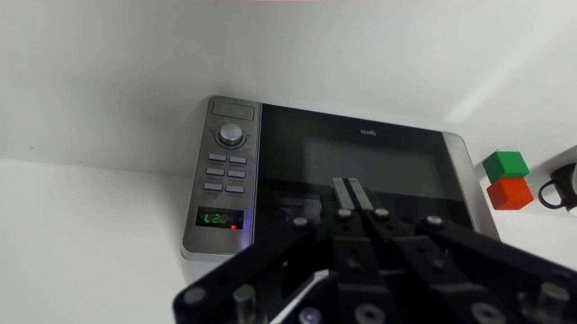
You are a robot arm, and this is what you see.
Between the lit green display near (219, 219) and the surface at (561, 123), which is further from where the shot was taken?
the surface at (561, 123)

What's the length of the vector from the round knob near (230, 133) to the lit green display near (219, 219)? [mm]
118 millimeters

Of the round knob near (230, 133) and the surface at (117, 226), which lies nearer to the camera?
the round knob near (230, 133)

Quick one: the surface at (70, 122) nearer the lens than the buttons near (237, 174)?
no

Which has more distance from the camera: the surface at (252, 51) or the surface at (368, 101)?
the surface at (368, 101)

